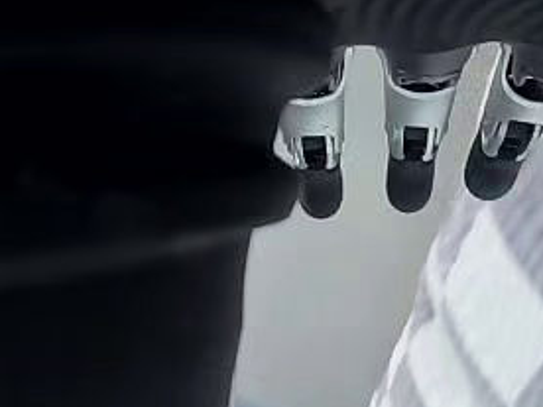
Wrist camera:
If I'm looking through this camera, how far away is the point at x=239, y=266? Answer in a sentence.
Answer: Its depth is about 0.061 m.
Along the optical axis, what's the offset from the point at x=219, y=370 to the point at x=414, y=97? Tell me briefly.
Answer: 0.087 m behind.
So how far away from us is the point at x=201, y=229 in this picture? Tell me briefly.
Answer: 0.056 m from the camera.
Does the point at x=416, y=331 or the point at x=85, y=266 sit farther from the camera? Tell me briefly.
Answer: The point at x=416, y=331.
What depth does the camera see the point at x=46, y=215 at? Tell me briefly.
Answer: Depth: 0.050 m.
